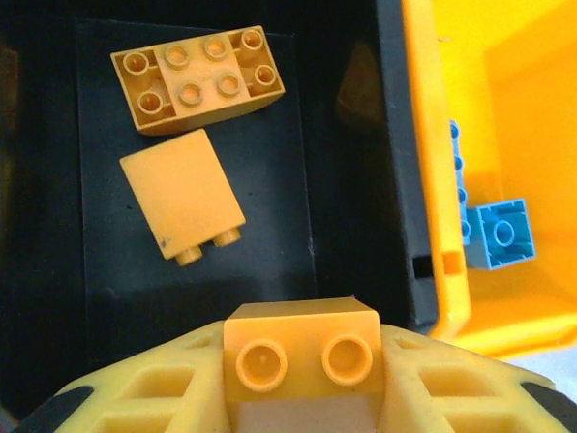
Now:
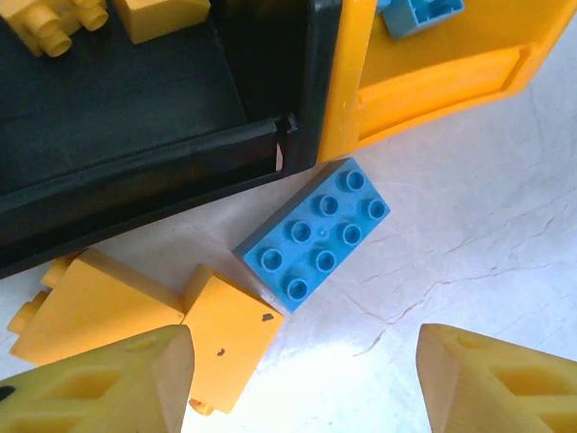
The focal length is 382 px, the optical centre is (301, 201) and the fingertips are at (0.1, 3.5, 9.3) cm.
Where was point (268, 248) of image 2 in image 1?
out of view
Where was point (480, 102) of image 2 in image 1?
[539, 351]
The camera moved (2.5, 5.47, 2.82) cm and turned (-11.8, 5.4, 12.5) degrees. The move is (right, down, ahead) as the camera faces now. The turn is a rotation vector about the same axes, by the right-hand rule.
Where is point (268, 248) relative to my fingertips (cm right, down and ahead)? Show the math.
Match in image 1: out of view, so can't triangulate
Depth by eye ≈ 15.0 cm
Right of the camera = (x - centre x) × depth / focal length = (268 - 301) × 15.0 / 382 = -1.3 cm
Down from the camera = (y - centre y) × depth / focal length = (248 - 201) × 15.0 / 382 = 1.8 cm
From the fingertips = (right, down, depth) - fingertips = (-1.3, 1.8, 15.0) - (0.1, 3.5, 9.3) = (-1.4, -1.7, 5.7) cm
Between the fingers? no
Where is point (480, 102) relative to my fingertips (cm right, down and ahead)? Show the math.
Match in image 1: (539, 351)
Lens distortion: small
With the camera's turn undone = (539, 351) rotated by (11.8, -5.4, -12.5) degrees = (499, 216)
Disparity in y = 216 - 102 = 114 px
Pixels from centre = 216 - 201 = 15 px
Depth = (focal length × move down - pixels from centre × move ahead) / disparity = (382 × 5.47 - 15 × 2.82) / 114 = (2089.54 - 42.3) / 114 = 2047.24 / 114 = 18.0 cm
Right of the camera = (x - centre x) × depth / focal length = (480 - 301) × 18.0 / 382 = 8.4 cm
Down from the camera = (y - centre y) × depth / focal length = (102 - 201) × 18.0 / 382 = -4.7 cm
From the fingertips = (right, down, depth) - fingertips = (8.4, -4.7, 18.0) - (0.1, 3.5, 9.3) = (8.3, -8.2, 8.7) cm
Between the fingers? no
